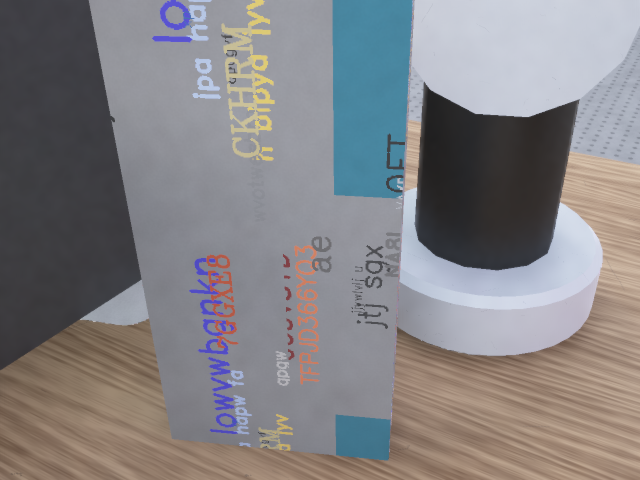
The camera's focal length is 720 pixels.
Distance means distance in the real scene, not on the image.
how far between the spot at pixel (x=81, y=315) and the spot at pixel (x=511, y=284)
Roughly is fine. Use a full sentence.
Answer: A string stretched from the spot at pixel (x=81, y=315) to the spot at pixel (x=511, y=284) would measure 8 inches.
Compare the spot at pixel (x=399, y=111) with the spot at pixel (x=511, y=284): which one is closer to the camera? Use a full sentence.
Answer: Comparing how far the spot at pixel (x=399, y=111) and the spot at pixel (x=511, y=284) are from the camera, the nearer is the spot at pixel (x=399, y=111).
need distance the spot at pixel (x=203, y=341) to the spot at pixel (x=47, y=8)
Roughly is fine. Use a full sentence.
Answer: From the spot at pixel (x=203, y=341) to the spot at pixel (x=47, y=8) it is 6 inches.
